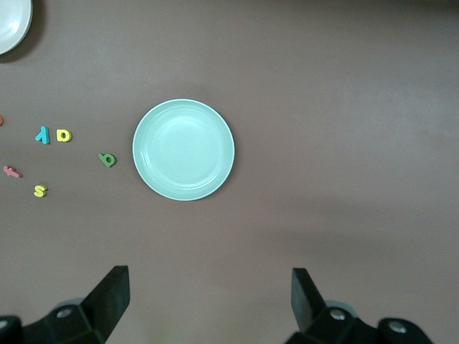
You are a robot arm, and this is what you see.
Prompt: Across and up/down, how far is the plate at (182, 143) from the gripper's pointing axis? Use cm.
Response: left by 8.4 centimeters, up by 7.3 centimeters

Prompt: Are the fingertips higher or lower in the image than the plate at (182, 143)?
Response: lower

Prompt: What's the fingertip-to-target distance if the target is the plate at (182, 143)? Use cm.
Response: 42.2 centimeters

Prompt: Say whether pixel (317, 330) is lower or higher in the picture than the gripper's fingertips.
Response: lower

